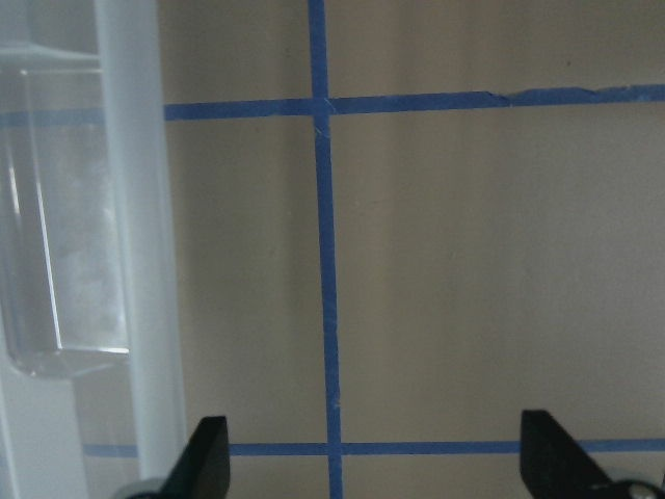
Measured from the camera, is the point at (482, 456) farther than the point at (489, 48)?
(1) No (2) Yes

2

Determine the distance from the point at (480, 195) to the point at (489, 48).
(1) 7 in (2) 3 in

2

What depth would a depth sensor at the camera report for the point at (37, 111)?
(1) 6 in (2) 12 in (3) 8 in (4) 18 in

2

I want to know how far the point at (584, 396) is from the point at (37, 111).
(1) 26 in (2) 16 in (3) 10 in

2

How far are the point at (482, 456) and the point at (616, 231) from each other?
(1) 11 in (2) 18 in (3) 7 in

3

